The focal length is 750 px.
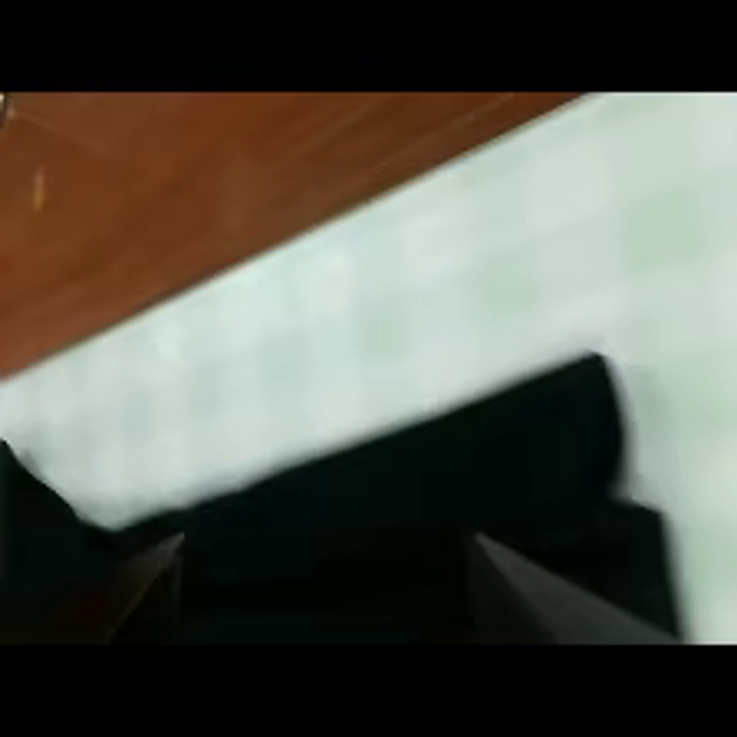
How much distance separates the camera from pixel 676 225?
0.337 metres

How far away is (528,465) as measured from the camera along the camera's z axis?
0.370 meters

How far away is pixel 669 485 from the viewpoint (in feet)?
1.111

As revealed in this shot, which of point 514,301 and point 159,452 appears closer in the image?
point 514,301

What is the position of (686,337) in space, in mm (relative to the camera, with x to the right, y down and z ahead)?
(162, -32, 335)

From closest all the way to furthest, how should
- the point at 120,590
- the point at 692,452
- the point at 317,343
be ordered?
1. the point at 120,590
2. the point at 692,452
3. the point at 317,343

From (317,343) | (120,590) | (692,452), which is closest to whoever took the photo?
(120,590)

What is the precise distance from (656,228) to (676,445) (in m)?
0.099

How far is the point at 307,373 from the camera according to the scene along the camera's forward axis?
1.558ft

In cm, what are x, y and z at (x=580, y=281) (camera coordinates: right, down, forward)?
(12.6, -6.2, 36.5)

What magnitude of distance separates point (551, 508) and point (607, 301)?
102mm

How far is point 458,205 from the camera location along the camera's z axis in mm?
407

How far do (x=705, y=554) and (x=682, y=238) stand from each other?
139mm

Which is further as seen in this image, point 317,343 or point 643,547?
point 317,343

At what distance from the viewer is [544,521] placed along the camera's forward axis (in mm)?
362

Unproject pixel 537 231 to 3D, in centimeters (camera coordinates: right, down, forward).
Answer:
(10.9, -8.9, 37.9)

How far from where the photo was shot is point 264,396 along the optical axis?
0.498 m

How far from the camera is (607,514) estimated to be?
348 millimetres

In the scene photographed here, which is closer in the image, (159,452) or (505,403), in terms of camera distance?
(505,403)

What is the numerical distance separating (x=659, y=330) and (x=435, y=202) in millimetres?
141

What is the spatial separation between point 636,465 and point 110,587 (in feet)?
0.878

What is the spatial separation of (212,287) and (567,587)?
41.5cm

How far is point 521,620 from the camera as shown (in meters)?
0.158
